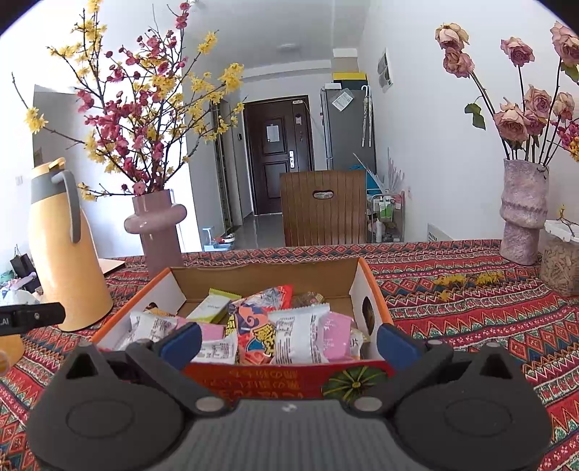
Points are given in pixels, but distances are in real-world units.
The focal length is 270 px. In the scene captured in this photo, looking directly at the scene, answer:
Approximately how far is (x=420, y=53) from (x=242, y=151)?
3.59 m

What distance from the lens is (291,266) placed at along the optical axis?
16.41 inches

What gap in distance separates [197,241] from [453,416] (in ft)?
10.04

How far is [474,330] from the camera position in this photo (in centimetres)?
30.1

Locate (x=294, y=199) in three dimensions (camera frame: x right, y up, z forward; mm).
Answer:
(21, 282, 1200)

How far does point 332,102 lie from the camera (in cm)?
262.3

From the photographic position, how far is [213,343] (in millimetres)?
267

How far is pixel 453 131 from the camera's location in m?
0.97

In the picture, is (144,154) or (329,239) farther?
(329,239)

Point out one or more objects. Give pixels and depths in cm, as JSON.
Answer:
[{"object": "box", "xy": [279, 377], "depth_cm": 21.1}, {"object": "table", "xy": [470, 312], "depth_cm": 33.8}]

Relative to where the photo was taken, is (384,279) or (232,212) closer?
(384,279)

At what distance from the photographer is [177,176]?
2633 millimetres

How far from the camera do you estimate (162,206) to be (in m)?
0.52

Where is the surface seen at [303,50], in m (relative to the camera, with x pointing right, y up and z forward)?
(0.190, 3.083, 3.050)

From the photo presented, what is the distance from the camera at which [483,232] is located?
33.66 inches

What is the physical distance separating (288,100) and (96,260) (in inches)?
182.28

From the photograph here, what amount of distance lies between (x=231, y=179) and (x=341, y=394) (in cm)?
392.6

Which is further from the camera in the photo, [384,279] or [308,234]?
[308,234]
